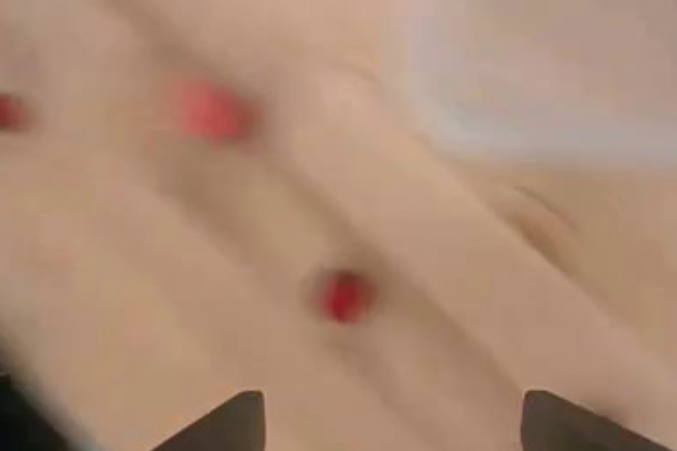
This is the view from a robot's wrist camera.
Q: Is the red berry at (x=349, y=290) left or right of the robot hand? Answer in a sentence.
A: To line up with the red berry at (x=349, y=290), the gripper must shift left.
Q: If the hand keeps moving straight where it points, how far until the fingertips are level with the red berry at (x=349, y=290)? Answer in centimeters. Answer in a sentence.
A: Measured along the approach axis, the fingertips are short of the red berry at (x=349, y=290) by 13.3 centimeters.
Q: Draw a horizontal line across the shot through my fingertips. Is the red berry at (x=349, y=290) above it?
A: Yes.
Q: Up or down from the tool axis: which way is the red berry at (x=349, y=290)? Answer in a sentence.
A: To aim directly at the red berry at (x=349, y=290), the end effector must shift, in its own frame, down.
